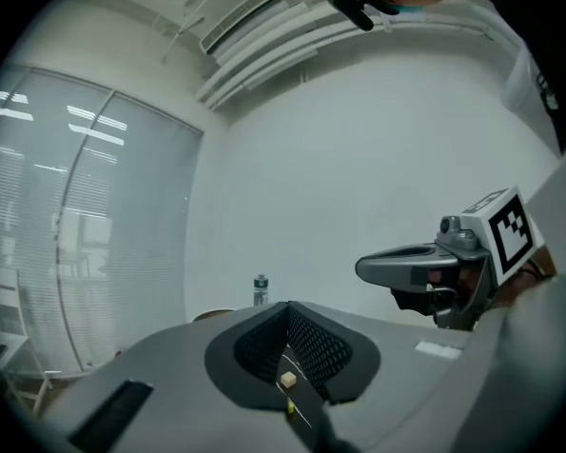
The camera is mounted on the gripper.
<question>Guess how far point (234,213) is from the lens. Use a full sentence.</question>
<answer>Point (234,213) is at a depth of 1.227 metres.</answer>
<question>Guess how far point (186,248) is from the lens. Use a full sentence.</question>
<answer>Point (186,248) is at a depth of 1.201 metres.</answer>
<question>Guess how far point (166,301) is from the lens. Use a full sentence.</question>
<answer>Point (166,301) is at a depth of 1.003 metres.</answer>
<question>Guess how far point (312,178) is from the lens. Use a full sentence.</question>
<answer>Point (312,178) is at a depth of 0.888 metres.</answer>
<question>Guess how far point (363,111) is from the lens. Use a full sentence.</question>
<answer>Point (363,111) is at a depth of 0.743 metres.</answer>
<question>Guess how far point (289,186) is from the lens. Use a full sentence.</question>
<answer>Point (289,186) is at a depth of 0.969 metres.</answer>
